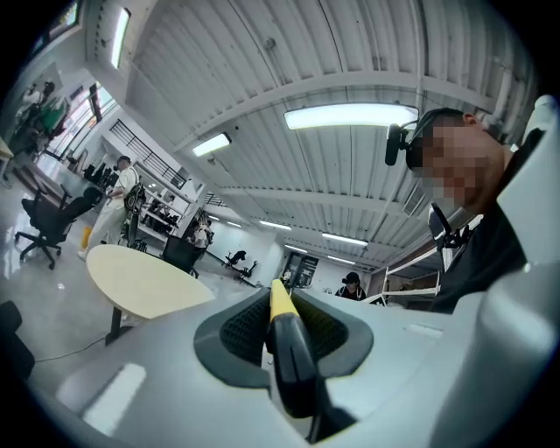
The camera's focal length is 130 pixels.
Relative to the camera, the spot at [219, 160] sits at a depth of 9.3 ft.
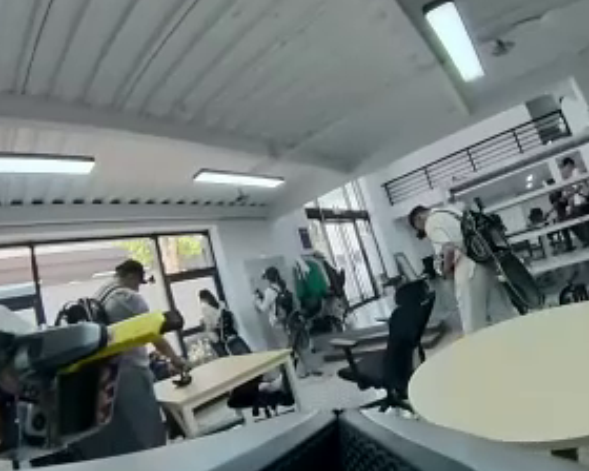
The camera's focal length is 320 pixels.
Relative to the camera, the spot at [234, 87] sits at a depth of 8.1 ft.
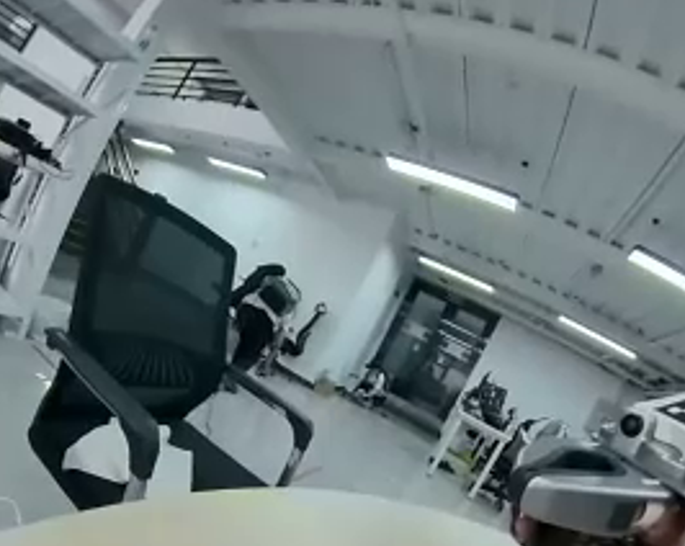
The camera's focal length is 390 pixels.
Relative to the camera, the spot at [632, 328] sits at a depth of 12.8 ft.
